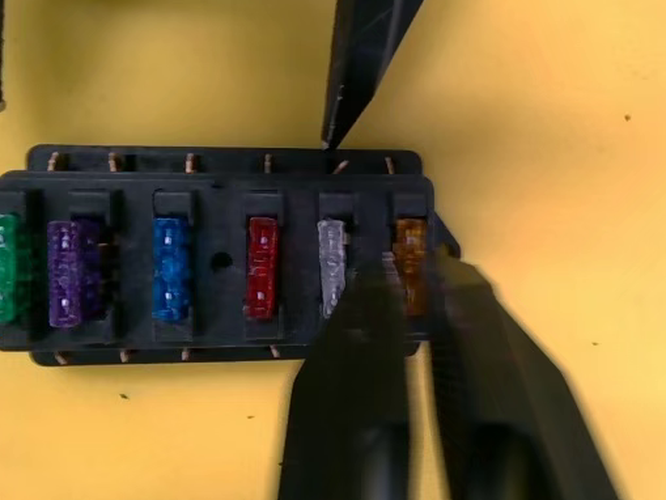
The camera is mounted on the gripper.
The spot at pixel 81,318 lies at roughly 10.2 cm from the camera.
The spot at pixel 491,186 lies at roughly 12.8 cm from the camera.
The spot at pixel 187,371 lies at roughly 13.0 cm from the camera.
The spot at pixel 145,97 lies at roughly 12.8 cm from the camera.
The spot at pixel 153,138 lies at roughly 13.0 cm from the camera.
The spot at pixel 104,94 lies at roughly 12.7 cm from the camera.
